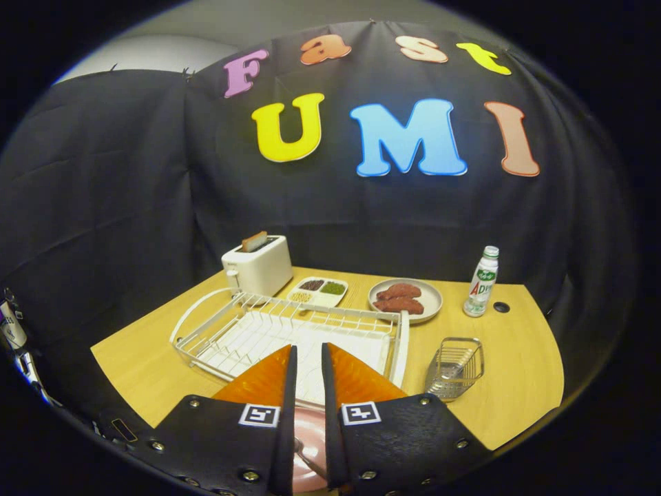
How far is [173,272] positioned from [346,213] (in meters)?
0.80

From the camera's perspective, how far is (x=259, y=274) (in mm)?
575

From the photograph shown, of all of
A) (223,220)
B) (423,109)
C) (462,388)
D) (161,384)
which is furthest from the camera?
(223,220)

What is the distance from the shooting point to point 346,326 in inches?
19.26

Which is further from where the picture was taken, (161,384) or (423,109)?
(423,109)

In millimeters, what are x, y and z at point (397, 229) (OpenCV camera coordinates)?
(216, -70, 701)

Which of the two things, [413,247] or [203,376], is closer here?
[203,376]

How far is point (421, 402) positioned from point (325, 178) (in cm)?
74.2

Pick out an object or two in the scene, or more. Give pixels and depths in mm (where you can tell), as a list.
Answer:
- small metal mesh basket (454, 368)
- small bottle (481, 282): 438 mm
- wooden table (524, 372)
- white toaster (257, 265): 566 mm
- pink plate (309, 441)
- white wire dish rack (221, 324)

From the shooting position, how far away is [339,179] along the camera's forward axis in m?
0.71

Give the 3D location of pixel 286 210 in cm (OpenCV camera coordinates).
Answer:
(-15.8, -15.9, 80.6)

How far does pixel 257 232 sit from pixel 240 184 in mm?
238

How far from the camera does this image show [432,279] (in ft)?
2.33

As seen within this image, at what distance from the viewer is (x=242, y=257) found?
553 mm

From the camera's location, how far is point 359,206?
0.72 m

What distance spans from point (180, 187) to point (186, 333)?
29.19 inches

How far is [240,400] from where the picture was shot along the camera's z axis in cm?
7.0

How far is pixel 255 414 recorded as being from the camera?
58 mm
